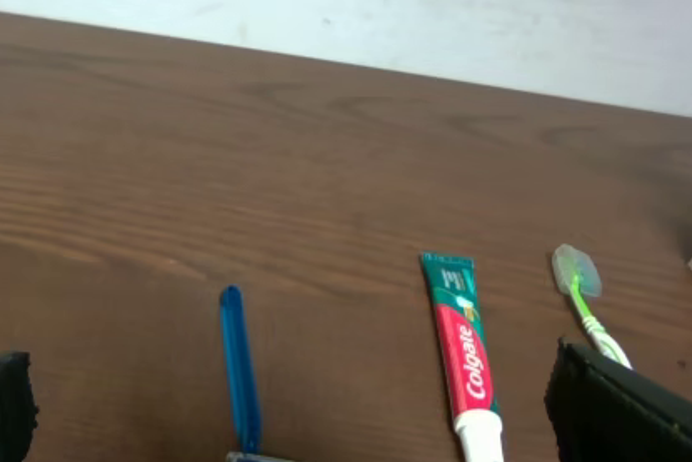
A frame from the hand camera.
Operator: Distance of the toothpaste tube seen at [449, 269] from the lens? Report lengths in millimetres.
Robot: about 340 millimeters
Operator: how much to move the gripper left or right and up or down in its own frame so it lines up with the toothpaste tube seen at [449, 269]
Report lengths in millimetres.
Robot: right by 106 millimeters; down by 125 millimeters
